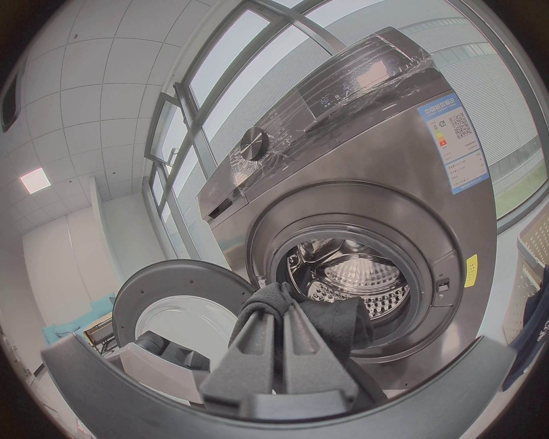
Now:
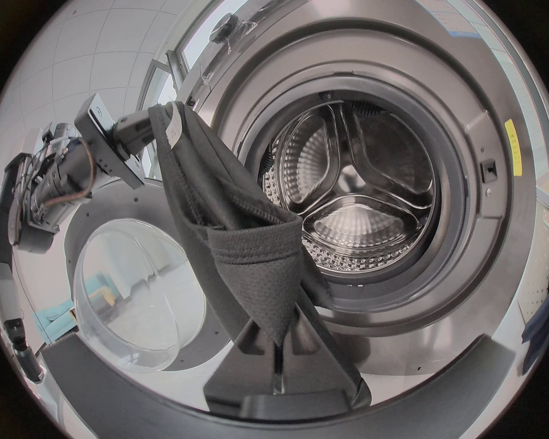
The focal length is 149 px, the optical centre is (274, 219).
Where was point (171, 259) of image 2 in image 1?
[225, 321]
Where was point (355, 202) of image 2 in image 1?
[359, 255]
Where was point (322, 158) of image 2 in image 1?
hidden
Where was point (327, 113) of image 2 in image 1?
hidden
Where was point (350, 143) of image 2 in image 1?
hidden
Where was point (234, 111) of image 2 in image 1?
[270, 223]
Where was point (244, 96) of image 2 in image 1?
[278, 216]
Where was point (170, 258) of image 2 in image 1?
[224, 321]
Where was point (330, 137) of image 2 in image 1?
hidden
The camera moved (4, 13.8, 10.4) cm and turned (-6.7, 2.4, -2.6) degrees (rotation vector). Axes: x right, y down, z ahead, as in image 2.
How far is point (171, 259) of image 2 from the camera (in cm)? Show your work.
Same point in image 1: (225, 321)
Lens distortion: too large to triangulate
Estimated depth ≈ 23.2 cm
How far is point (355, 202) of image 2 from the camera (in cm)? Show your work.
Same point in image 1: (359, 255)
Lens distortion: too large to triangulate
Estimated depth ≈ 41.2 cm
